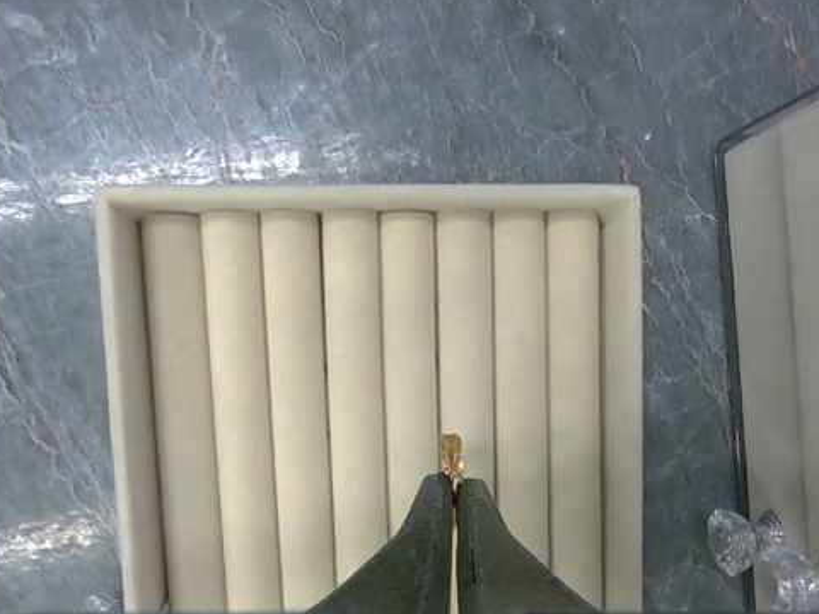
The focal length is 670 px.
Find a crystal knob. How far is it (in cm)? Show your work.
Location: (736, 543)
Edge pixels: (712, 552), (772, 513)
Size in the image = √((772 - 712)² + (552 - 513)²) = 72 px
Physical size ≈ 2.2 cm
Distance from the camera = focal length × physical size / size in the image = 670 × 2.2 / 72 = 20.5 cm
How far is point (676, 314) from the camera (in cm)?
20.6
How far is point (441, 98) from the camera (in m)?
0.19
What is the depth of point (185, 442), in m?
0.17
